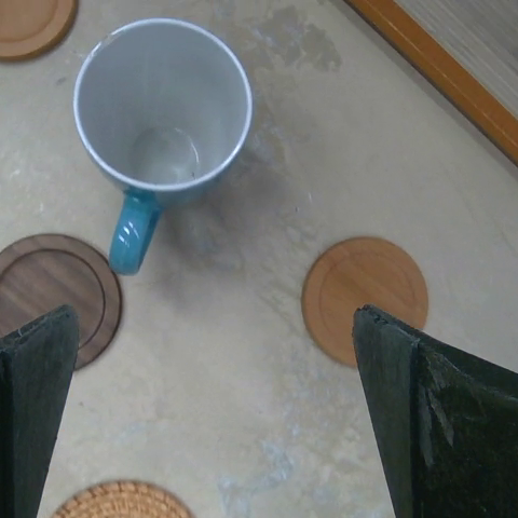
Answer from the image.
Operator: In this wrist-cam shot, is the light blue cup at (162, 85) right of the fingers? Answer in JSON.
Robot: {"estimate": false}
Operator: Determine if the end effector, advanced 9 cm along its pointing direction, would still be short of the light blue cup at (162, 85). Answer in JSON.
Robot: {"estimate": true}
